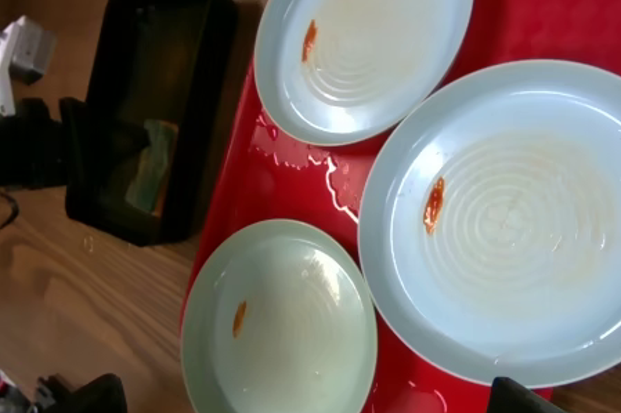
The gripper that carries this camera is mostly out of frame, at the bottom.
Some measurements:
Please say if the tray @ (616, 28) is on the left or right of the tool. right
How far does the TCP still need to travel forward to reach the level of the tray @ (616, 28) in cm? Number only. 20.9
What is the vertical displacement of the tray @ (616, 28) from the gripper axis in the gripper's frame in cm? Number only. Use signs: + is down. -7.2
